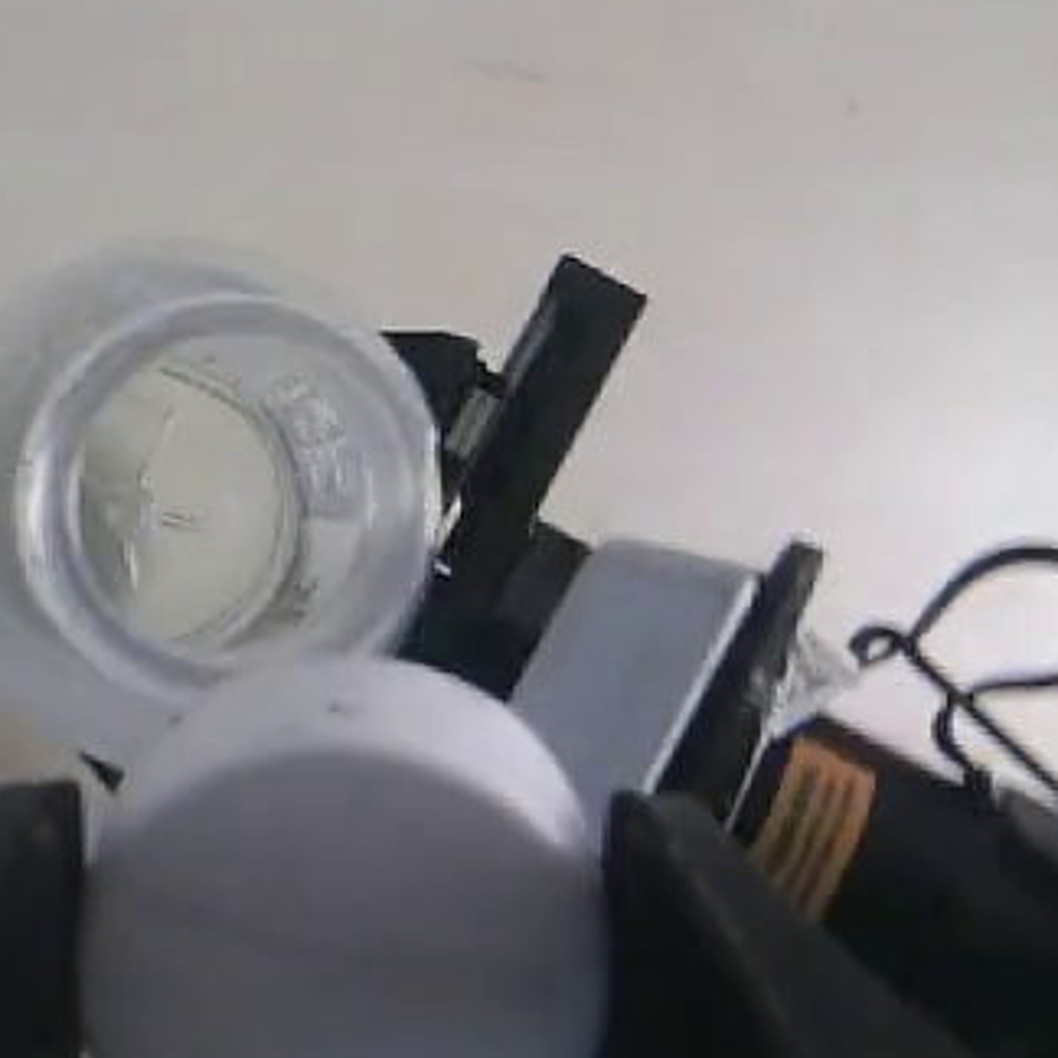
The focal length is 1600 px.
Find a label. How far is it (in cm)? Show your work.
Location: (814, 824)
Endpoints: (770, 813), (854, 848)
Span in the image = sqrt((854 - 770)**2 + (848 - 813)**2) = 91 px
Physical span ~ 1.4 cm
Depth = focal length * physical span / span in the image = 1600 * 1.4 / 91 = 24.6 cm
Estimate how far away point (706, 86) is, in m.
0.444
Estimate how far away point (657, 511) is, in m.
0.429
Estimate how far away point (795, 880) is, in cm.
25.9
